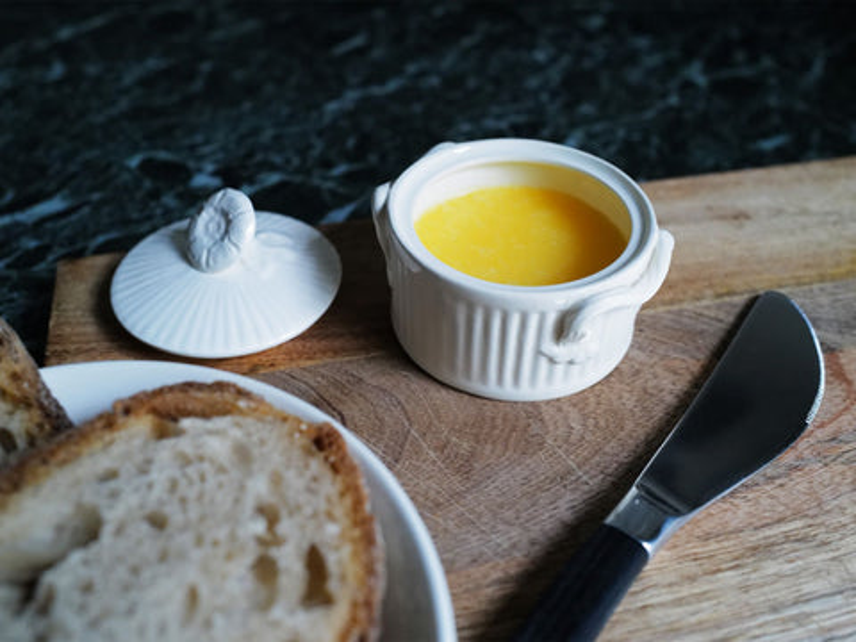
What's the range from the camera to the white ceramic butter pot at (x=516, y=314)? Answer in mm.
411
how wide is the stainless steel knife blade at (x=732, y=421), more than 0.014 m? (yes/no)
yes
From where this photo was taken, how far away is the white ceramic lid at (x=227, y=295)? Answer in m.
0.452
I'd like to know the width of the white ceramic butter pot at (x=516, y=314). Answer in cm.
8.8
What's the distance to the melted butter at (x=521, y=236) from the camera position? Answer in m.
0.440
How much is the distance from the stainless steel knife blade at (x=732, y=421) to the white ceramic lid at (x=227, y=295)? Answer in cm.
17.8
